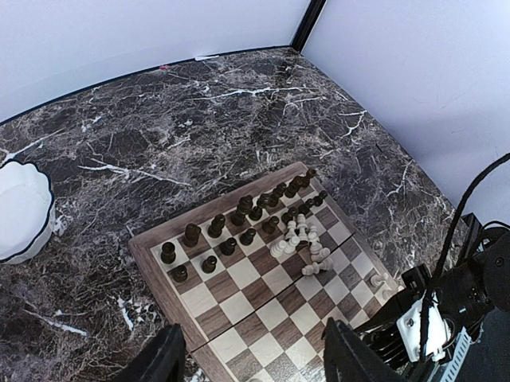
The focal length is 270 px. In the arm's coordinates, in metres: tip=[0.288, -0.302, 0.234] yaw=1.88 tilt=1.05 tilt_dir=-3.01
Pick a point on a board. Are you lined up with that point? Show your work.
Board: pixel (252, 316)
Going straight down, the gripper lands at: (193, 349)
Gap right in the picture: about 0.060 m
Gap up in the picture: about 0.040 m
Picture right, in the arm's axes = (cos(yaw), sin(yaw)) = (cos(1.88), sin(1.88)) = (-0.304, 0.953)
Picture up, in the arm's axes = (-sin(yaw), cos(yaw)) = (-0.953, -0.304)
Move = gap right * picture right + gap up * picture up = 0.060 * (-0.304, 0.953) + 0.040 * (-0.953, -0.304) = (-0.056, 0.045) m
New position = tip + move = (0.288, -0.302) + (-0.056, 0.045) = (0.232, -0.257) m
Distance to move = sqrt((-0.056)^2 + 0.045^2) = 0.072 m
Lined up (within 0.02 m)? 0.072 >= 0.02, so no
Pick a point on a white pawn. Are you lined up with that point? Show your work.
White pawn: pixel (276, 250)
Going straight down, the gripper lands at: (193, 349)
Gap right in the picture: about 0.086 m
Gap up in the picture: about 0.117 m
Picture right, in the arm's axes = (cos(yaw), sin(yaw)) = (cos(1.88), sin(1.88)) = (-0.304, 0.953)
Picture up, in the arm's axes = (-sin(yaw), cos(yaw)) = (-0.953, -0.304)
Move = gap right * picture right + gap up * picture up = 0.086 * (-0.304, 0.953) + 0.117 * (-0.953, -0.304) = (-0.138, 0.046) m
New position = tip + move = (0.288, -0.302) + (-0.138, 0.046) = (0.150, -0.256) m
Distance to move = sqrt((-0.138)^2 + 0.046^2) = 0.145 m
Lined up (within 0.02 m)? 0.145 >= 0.02, so no
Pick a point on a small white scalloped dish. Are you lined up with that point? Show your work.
Small white scalloped dish: pixel (27, 198)
Going straight down, the gripper lands at: (193, 349)
Gap right in the picture: about -0.249 m
Gap up in the picture: about 0.149 m
Picture right, in the arm's axes = (cos(yaw), sin(yaw)) = (cos(1.88), sin(1.88)) = (-0.304, 0.953)
Picture up, in the arm's axes = (-sin(yaw), cos(yaw)) = (-0.953, -0.304)
Move = gap right * picture right + gap up * picture up = -0.249 * (-0.304, 0.953) + 0.149 * (-0.953, -0.304) = (-0.066, -0.283) m
New position = tip + move = (0.288, -0.302) + (-0.066, -0.283) = (0.222, -0.585) m
Distance to move = sqrt((-0.066)^2 + (-0.283)^2) = 0.291 m
Lined up (within 0.02 m)? 0.291 >= 0.02, so no
